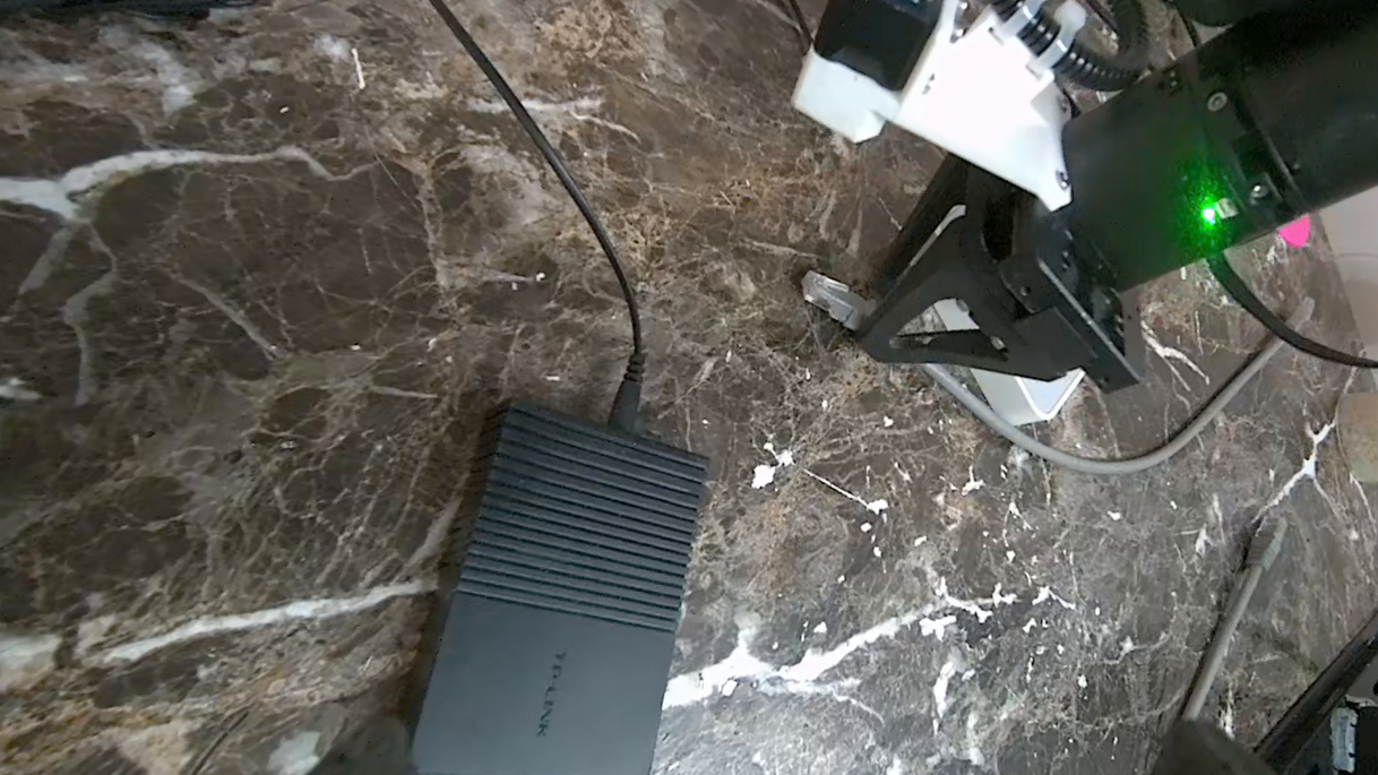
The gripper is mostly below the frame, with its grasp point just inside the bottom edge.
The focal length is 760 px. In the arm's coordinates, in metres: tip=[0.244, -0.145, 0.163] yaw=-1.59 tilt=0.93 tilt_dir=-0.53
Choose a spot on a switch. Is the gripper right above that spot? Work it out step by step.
Switch: at (558, 648)
Where the gripper would land: (504, 676)
Gap right in the image ≈ 0.014 m
Gap up in the image ≈ 0.005 m
Image right, in the arm's axes = (cos(yaw), sin(yaw)) = (cos(-1.59), sin(-1.59)) = (-0.019, -1.000)
Image up, in the arm's axes = (-sin(yaw), cos(yaw)) = (1.000, -0.019)
Move = gap right * image right + gap up * image up = 0.014 * (-0.019, -1.000) + 0.005 * (1.000, -0.019) = (0.005, -0.014) m
New position = tip + move = (0.244, -0.145) + (0.005, -0.014) = (0.249, -0.159) m
Distance to move = sqrt(0.005^2 + (-0.014)^2) = 0.015 m
Lined up (within 0.02 m)? 0.015 < 0.02, so yes
